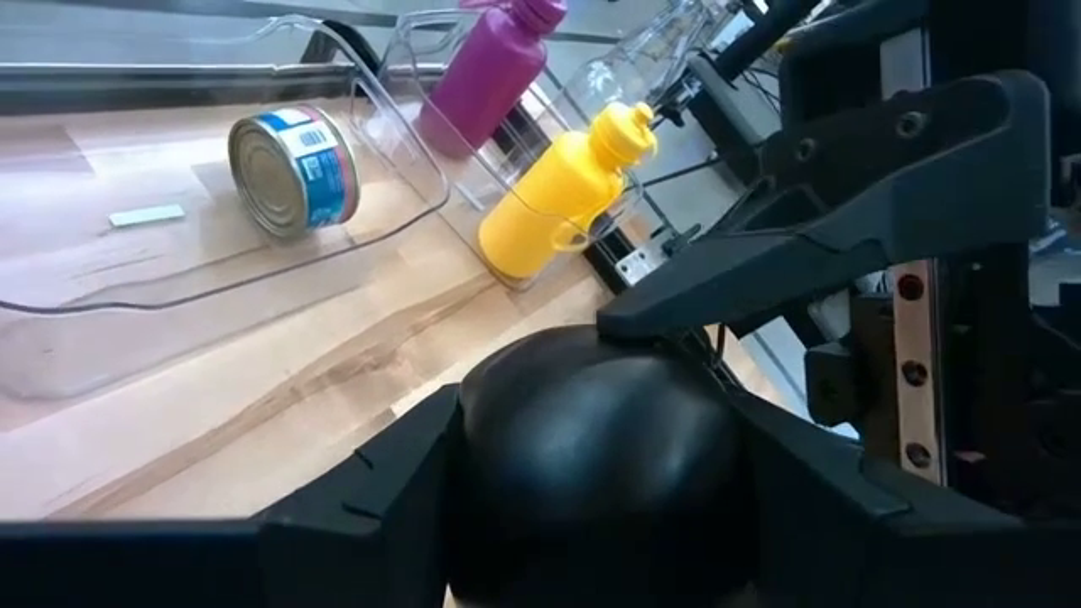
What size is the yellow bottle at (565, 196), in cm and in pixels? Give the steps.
True size ≈ 19.6 cm
Edge pixels: (500, 270), (646, 105)
Apparent size = √((646 − 500)² + (270 − 105)²) = 220 px
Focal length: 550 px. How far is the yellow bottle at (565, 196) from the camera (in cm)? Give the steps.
Depth = focal length × true size / apparent size = 550 × 19.6 / 220 = 49.0 cm
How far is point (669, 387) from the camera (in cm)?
8.4
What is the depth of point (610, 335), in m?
0.092
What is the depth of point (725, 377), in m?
0.658
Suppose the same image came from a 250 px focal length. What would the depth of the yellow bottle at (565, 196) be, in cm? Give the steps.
Depth = focal length × true size / apparent size = 250 × 19.6 / 220 = 22.3 cm
